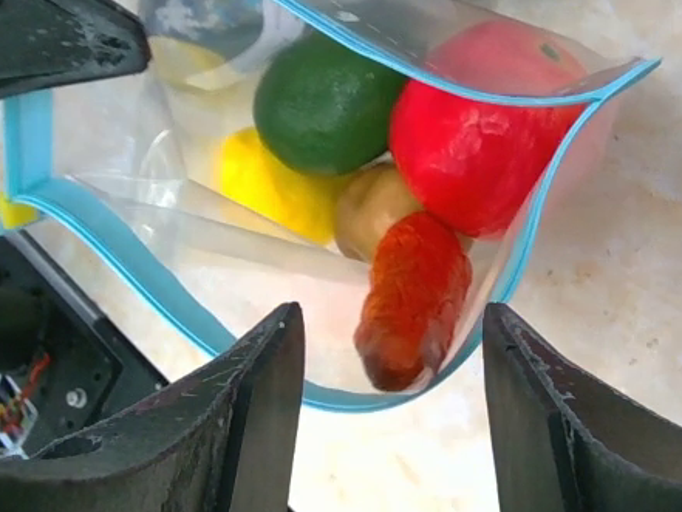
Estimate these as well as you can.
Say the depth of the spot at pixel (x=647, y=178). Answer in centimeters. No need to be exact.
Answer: Roughly 32 centimeters.
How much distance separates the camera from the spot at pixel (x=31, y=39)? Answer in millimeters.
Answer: Roughly 172 millimeters.
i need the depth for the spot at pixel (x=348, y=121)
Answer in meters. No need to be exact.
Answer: Roughly 0.25 meters.
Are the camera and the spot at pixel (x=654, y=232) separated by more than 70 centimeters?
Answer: No.
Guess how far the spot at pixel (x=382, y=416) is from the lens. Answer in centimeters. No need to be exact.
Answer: Roughly 39 centimeters.
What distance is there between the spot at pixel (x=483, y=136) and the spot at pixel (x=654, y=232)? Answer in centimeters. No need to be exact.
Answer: Roughly 16 centimeters.
